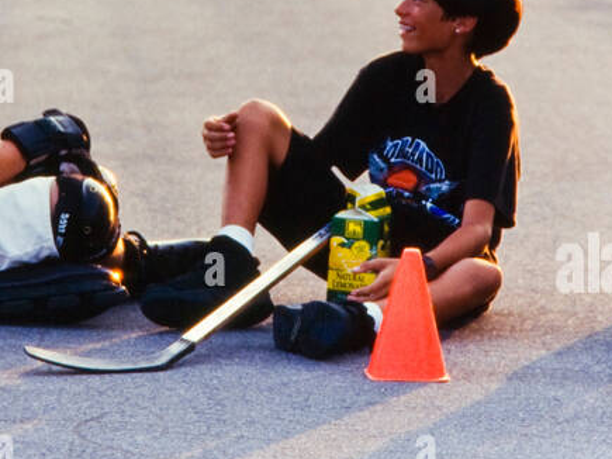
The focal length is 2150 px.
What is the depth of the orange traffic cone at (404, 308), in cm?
518.4
